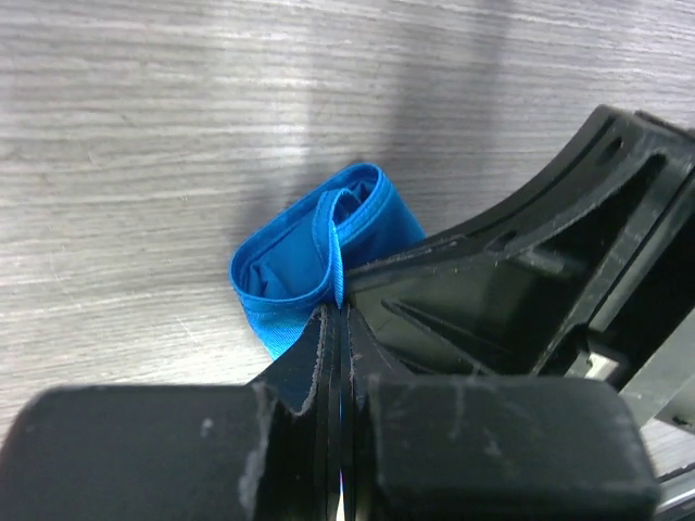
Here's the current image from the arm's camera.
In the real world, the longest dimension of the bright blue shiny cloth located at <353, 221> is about 68 millimeters.
